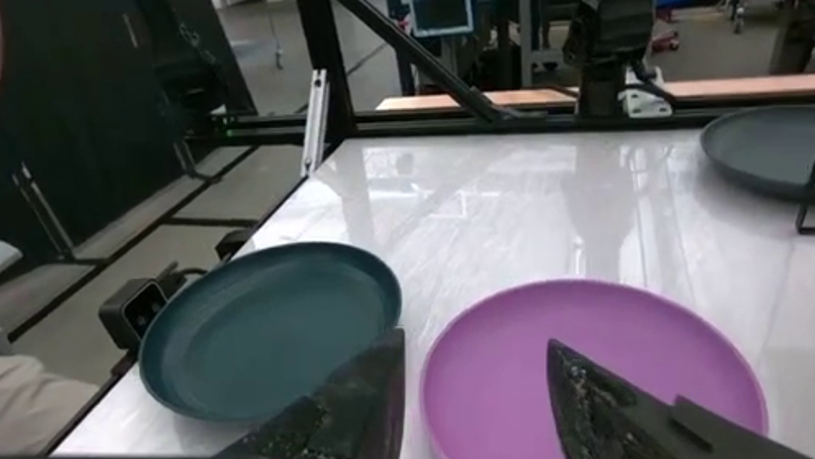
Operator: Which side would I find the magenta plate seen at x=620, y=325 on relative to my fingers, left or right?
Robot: Right.
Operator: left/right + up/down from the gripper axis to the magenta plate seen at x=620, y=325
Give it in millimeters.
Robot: 129 mm right, 116 mm down.
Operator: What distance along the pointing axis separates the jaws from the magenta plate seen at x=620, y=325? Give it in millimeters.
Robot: 227 mm.
